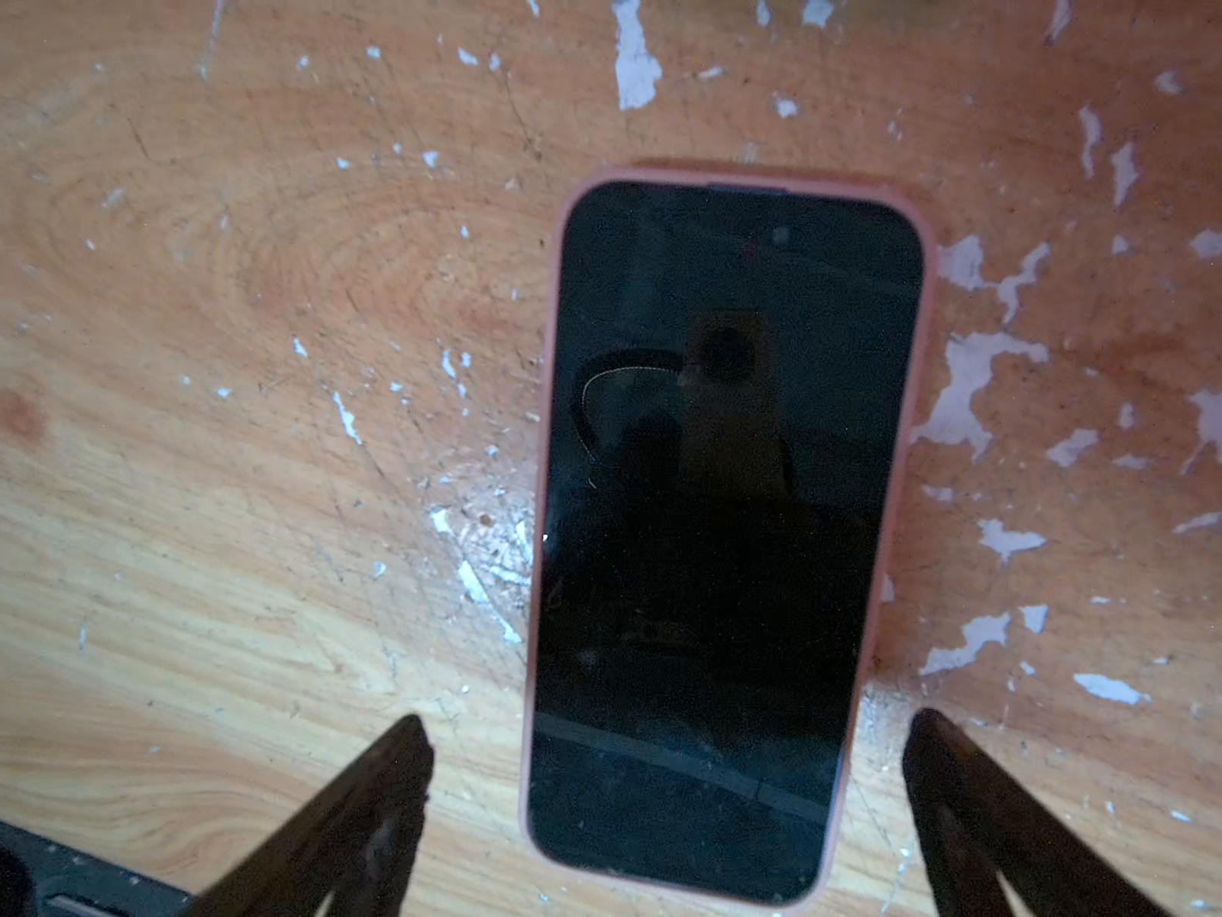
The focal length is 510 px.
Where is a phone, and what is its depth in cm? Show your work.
Pixel: (736, 341)
Opposite edges: (537, 519), (885, 553)
Size in pixels = √((885 − 537)² + (553 − 519)²) = 350 px
Real size ≈ 7.6 cm
Distance from the camera = focal length × real size ÷ size in pixels = 510 × 7.6 ÷ 350 = 11.1 cm
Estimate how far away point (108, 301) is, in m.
0.126
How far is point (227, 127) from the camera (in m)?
0.117
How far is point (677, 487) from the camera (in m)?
0.111
